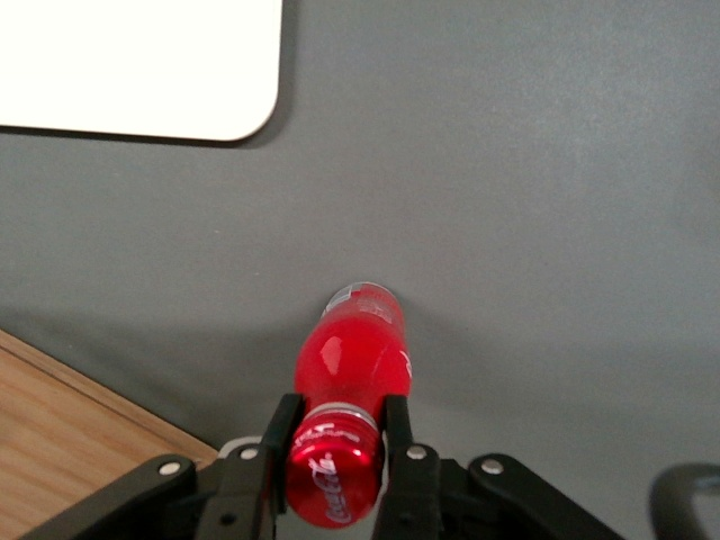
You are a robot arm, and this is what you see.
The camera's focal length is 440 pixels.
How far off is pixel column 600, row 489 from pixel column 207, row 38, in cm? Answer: Pixel column 600, row 489 lies at a distance from pixel column 207, row 38 of about 41.5 centimetres.
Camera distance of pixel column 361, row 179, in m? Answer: From the viewpoint of this photo, pixel column 361, row 179 is 0.291 metres away.
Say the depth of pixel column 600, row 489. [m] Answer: Pixel column 600, row 489 lies at roughly 0.310 metres from the camera.
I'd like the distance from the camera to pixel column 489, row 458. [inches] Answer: The distance between the lens and pixel column 489, row 458 is 4.2 inches.
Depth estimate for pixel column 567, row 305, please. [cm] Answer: The range from the camera to pixel column 567, row 305 is 29.5 centimetres.
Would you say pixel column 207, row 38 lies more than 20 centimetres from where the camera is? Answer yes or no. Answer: yes
